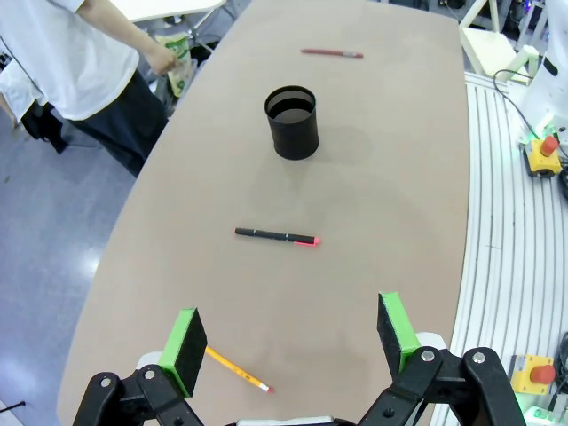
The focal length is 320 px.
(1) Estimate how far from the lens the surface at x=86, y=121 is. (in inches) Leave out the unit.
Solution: 37.4
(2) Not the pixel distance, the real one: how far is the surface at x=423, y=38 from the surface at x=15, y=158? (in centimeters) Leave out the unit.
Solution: 316.5
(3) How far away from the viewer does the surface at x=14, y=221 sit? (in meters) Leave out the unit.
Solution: 1.855
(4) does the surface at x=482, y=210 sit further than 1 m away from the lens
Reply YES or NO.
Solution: NO.
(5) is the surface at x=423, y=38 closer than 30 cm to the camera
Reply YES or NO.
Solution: NO.
